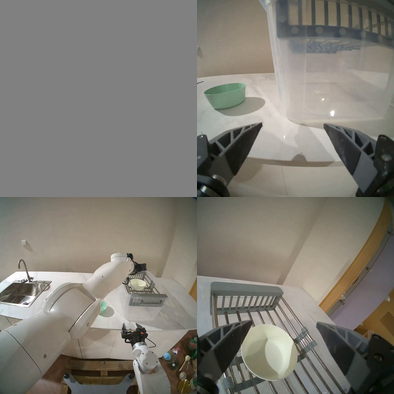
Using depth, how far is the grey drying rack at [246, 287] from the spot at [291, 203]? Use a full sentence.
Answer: The actual distance between the grey drying rack at [246, 287] and the spot at [291, 203] is close to 92.1 centimetres.
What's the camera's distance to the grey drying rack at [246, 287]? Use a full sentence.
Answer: By my estimate, the grey drying rack at [246, 287] is 25.3 centimetres from the camera.
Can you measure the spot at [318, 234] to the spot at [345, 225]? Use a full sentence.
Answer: The direct distance between the spot at [318, 234] and the spot at [345, 225] works out to 27.9 centimetres.
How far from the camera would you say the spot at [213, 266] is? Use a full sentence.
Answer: The z-distance from the camera to the spot at [213, 266] is 69.4 centimetres.
